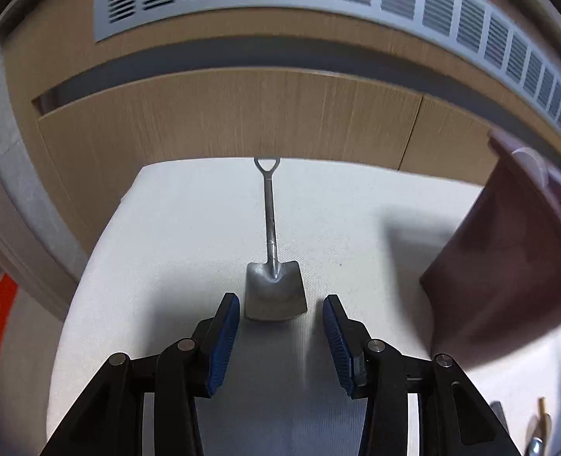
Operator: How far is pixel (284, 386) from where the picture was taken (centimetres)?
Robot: Estimated at 9.7 centimetres.
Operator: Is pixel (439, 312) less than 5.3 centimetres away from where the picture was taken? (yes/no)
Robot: No.
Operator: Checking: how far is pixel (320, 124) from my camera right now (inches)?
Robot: The camera is 8.0 inches from pixel (320, 124).
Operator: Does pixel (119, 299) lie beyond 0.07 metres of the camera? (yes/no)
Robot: Yes.
